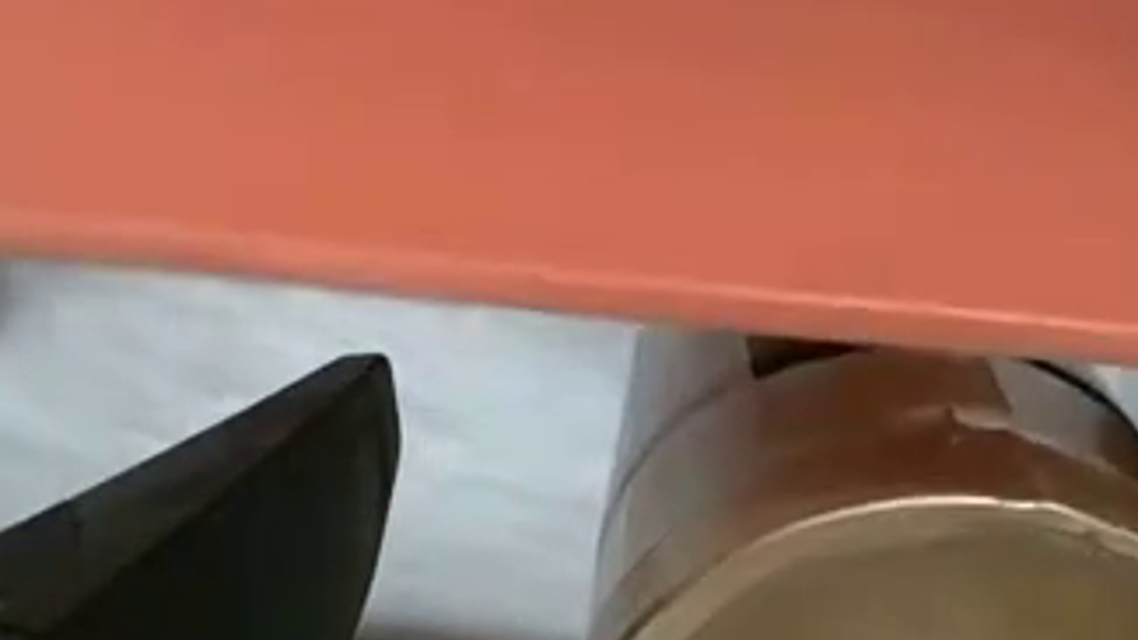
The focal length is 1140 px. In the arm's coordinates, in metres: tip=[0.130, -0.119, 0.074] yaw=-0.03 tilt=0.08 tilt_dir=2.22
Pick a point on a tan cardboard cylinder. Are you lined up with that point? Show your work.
Tan cardboard cylinder: pixel (933, 603)
Spot straight below the gripper: (799, 399)
Gap right in the image ≈ 0.009 m
Gap up in the image ≈ -0.003 m
Image right, in the arm's axes = (cos(yaw), sin(yaw)) = (cos(-0.03), sin(-0.03)) = (1.000, -0.030)
Image up, in the arm's axes = (-sin(yaw), cos(yaw)) = (0.030, 1.000)
Move = gap right * image right + gap up * image up = 0.009 * (1.000, -0.030) + (-0.003) * (0.030, 1.000) = (0.009, -0.003) m
Target = tip + move = (0.130, -0.119) + (0.009, -0.003) = (0.139, -0.122) m
Length of the move = sqrt(0.009^2 + (-0.003)^2) = 0.009 m
Lined up (within 0.02 m)? 0.009 < 0.02, so yes
